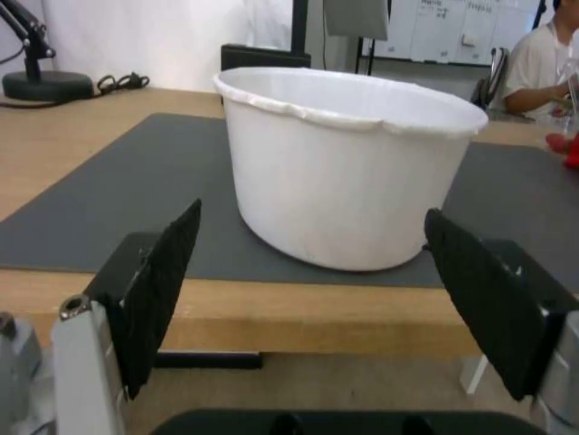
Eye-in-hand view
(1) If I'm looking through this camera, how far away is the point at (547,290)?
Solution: The camera is 0.077 m from the point at (547,290).
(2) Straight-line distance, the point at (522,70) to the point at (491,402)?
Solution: Looks like 1.518 m.
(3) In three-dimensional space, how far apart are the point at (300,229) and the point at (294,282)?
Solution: That's roughly 0.031 m.
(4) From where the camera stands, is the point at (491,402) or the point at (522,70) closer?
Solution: Looks like the point at (491,402).
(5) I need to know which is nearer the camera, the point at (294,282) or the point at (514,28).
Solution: That's the point at (294,282).
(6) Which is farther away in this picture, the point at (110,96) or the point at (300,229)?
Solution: The point at (110,96) is deeper.
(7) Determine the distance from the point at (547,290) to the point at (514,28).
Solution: My estimate is 3.632 m.
